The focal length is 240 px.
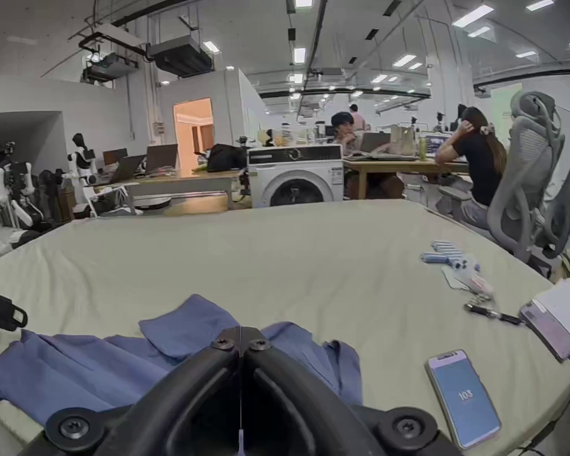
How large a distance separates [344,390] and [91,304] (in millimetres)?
524

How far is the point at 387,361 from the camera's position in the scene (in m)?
0.30

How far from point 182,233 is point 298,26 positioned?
855.9 cm

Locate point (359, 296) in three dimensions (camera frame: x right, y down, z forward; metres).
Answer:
(0.149, 0.133, 0.452)

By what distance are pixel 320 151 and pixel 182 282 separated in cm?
116.1

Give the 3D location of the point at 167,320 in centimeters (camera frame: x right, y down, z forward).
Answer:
(-20.3, 16.7, 37.0)

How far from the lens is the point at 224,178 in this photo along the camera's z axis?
125.5 centimetres

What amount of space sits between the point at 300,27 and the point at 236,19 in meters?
2.19

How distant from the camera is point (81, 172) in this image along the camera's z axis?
9.198 ft

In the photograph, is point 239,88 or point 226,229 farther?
point 239,88

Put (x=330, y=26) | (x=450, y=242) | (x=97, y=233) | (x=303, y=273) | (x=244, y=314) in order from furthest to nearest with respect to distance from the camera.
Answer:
(x=330, y=26) > (x=97, y=233) > (x=450, y=242) > (x=303, y=273) > (x=244, y=314)

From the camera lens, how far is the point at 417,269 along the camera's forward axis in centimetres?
52.6

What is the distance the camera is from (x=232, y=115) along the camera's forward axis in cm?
573.7

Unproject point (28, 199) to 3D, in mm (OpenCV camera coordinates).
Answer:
(-3220, -369, 1825)

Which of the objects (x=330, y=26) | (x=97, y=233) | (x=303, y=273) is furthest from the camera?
(x=330, y=26)

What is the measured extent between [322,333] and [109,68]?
6581 millimetres

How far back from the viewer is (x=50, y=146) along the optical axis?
3132 millimetres

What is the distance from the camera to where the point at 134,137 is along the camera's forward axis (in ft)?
16.73

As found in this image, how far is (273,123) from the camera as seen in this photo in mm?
7923

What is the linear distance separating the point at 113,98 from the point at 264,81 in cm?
517.5

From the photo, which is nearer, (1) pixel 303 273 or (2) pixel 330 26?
(1) pixel 303 273

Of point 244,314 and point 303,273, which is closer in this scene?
point 244,314

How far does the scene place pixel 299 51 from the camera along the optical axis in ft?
18.18
